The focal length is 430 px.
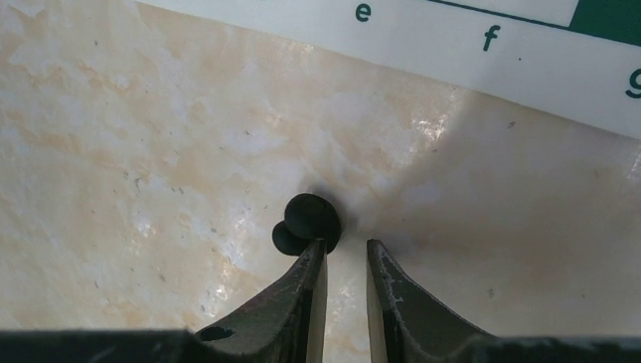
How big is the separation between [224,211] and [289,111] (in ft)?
0.19

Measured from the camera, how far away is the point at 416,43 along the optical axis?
0.12 meters

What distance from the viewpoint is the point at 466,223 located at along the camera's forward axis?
0.13 metres

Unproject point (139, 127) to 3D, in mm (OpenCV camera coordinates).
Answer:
(-77, -23, 192)

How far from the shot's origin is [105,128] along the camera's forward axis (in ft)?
0.67

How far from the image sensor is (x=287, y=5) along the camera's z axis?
0.447ft

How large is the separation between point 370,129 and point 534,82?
0.164 feet

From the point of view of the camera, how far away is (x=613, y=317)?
116 millimetres

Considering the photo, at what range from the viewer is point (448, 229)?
13.3cm

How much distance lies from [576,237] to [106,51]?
7.46 inches

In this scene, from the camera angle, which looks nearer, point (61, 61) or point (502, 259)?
point (502, 259)

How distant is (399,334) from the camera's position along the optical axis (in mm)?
72

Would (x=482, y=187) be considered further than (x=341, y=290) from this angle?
No

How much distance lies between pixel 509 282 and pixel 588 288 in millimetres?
22

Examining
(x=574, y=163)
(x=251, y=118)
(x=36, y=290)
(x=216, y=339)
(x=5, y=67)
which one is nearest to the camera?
(x=216, y=339)

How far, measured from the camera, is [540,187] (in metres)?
0.12

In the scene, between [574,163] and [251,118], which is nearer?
[574,163]

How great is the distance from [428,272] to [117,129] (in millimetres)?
149

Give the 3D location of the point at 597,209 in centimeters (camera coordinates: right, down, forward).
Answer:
(7.5, 0.8, 10.9)

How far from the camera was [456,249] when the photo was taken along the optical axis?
13.4 centimetres

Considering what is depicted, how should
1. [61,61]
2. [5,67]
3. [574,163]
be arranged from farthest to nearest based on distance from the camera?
[5,67] → [61,61] → [574,163]

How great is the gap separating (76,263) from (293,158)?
177mm

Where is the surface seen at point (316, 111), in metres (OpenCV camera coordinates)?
(-0.001, -0.023, 0.144)
